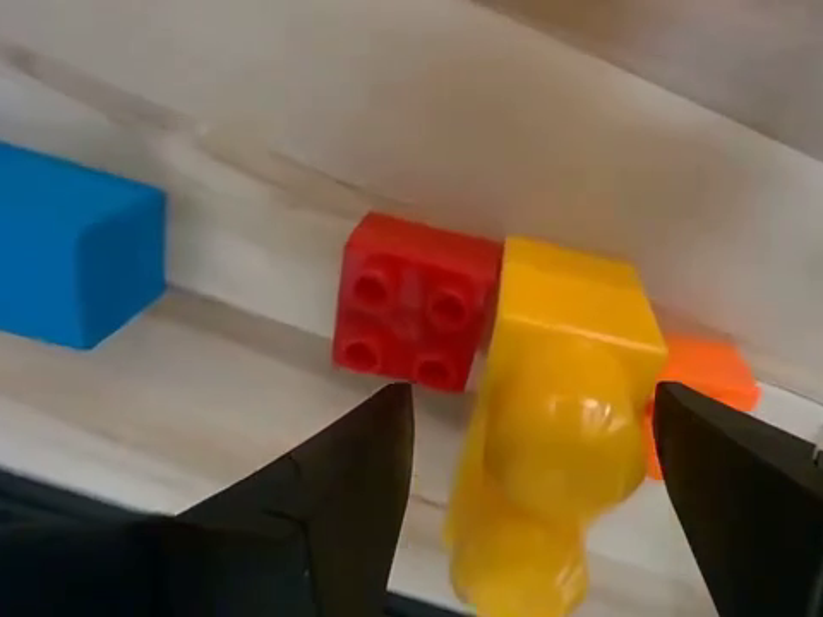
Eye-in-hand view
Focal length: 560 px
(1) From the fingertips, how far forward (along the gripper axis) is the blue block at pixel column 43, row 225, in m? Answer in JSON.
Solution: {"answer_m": 0.01}
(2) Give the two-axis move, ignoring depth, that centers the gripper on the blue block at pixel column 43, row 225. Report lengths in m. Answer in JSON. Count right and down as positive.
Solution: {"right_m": -0.10, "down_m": -0.03}
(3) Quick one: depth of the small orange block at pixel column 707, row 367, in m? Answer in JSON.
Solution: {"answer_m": 0.13}
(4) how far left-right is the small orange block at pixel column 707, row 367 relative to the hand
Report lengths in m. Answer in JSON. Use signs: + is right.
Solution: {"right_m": 0.04}
